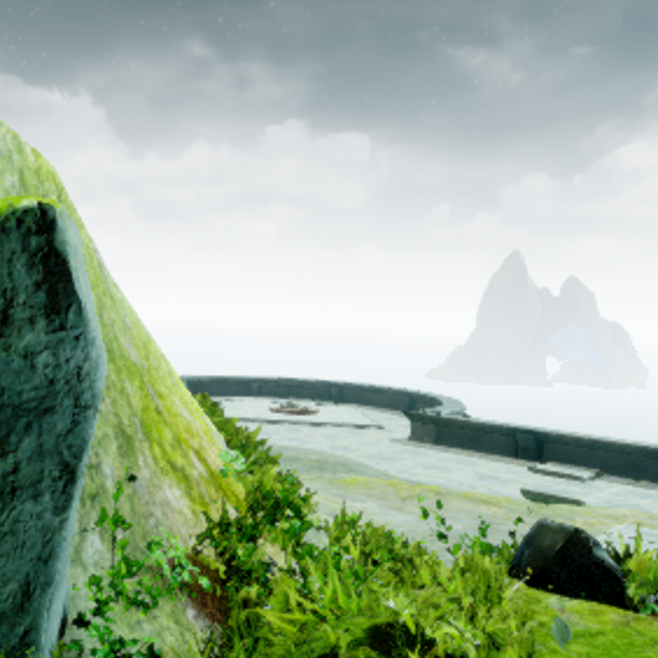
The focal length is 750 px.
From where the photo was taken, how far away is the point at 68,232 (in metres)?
4.76

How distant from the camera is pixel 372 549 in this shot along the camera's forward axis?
9.50 meters

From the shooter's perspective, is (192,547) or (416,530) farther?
(416,530)

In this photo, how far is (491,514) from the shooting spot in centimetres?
1380

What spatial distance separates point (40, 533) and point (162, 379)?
148 inches

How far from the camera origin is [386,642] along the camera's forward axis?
4699mm

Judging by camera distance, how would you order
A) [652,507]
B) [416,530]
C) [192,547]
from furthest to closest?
[652,507] → [416,530] → [192,547]

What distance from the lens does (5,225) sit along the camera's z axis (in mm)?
4352

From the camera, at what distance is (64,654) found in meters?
4.96

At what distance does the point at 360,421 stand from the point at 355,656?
2396 centimetres

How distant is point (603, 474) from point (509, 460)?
2.37 m

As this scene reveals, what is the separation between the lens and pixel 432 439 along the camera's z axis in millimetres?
24939

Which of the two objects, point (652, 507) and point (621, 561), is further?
point (652, 507)

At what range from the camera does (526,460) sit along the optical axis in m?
23.1

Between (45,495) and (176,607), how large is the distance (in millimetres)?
1804

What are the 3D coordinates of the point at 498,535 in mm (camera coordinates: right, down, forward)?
(2318, 2872, 12390)

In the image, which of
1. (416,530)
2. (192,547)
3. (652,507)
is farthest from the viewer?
(652,507)

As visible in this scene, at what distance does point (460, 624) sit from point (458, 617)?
302mm

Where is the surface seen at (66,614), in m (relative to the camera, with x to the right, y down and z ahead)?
(-1.73, 1.81, 5.02)

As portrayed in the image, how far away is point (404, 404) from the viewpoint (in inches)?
1301

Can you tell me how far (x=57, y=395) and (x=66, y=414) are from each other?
13cm

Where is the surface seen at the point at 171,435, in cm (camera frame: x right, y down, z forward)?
(-155, 98, 729)
